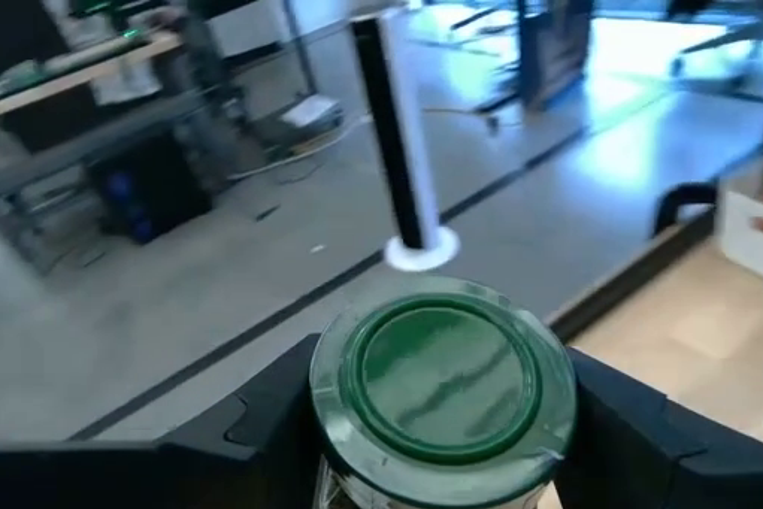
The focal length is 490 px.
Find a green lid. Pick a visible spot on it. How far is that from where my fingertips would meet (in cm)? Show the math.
Where the fingertips would meet: pixel (416, 358), depth ~ 11.0 cm
Green lid: pixel (442, 373), depth ~ 8.4 cm
Ahead = object depth - fingertip depth = 8.4 - 11.0 = -2.6 cm
Right of the fingertips ~ 0.2 cm
Down from the fingertips ~ -0.2 cm
Total distance = sqrt(ahead**2 + right**2 + down**2) = sqrt((-2.6)**2 + 0.2**2 + (-0.2)**2) = 2.6 cm
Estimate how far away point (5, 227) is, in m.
2.446
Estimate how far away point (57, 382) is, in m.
1.884
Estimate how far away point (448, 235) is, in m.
2.050
